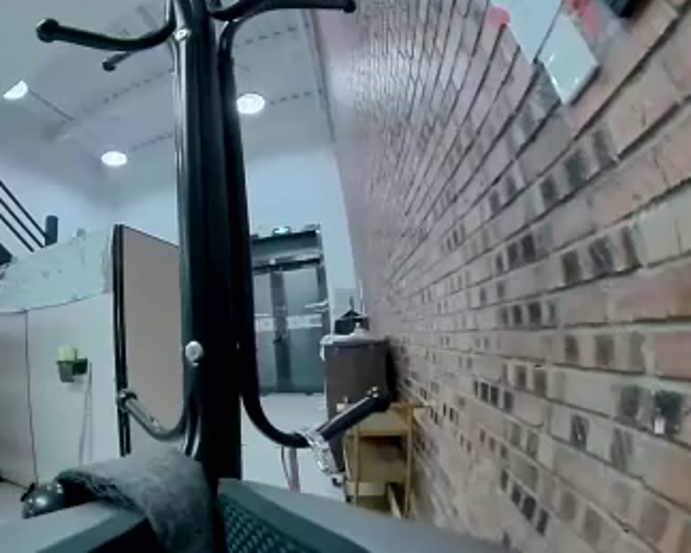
Euclidean distance the point at [359, 372] to the coat rack near [207, 201] (m)	1.91
straight-line distance the point at [427, 376] to the point at [156, 156] (m)	5.64
measured depth of the coat rack near [207, 201] (m)	0.18
camera-to-point at [43, 378] distance (m)	1.24
depth difference (the point at [359, 372] farther than the point at [421, 263]) (m)	0.60
sensor-to-point at [427, 376] distance (m)	1.35
straight-line distance the point at [267, 139] to the point at [43, 378] (m)	5.03
distance the point at [158, 137] to the point at [421, 263] (m)	5.64
